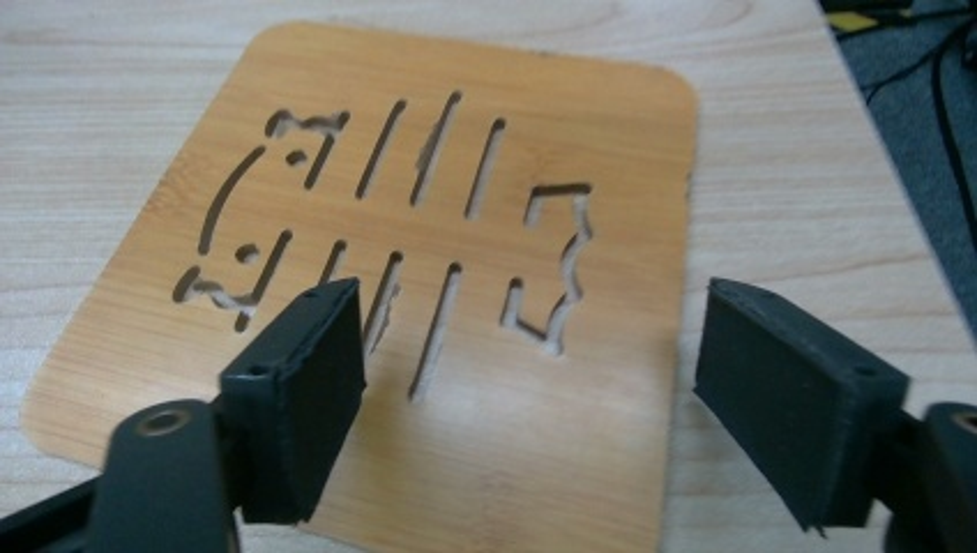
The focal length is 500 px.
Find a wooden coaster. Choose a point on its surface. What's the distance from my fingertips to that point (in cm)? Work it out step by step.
Where the fingertips would meet: pixel (526, 314), depth ≈ 11.2 cm
Wooden coaster: pixel (459, 171), depth ≈ 13.6 cm
Ahead = object depth - fingertip depth = 13.6 - 11.2 = 2.4 cm
Right of the fingertips ≈ -1.6 cm
Down from the fingertips ≈ -3.7 cm
Distance = √(ahead² + right² + down²) = √(2.4² + (-1.6)² + (-3.7)²) = 4.7 cm
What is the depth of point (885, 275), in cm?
11.8
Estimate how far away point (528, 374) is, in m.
0.111
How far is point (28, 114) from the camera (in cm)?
15.8
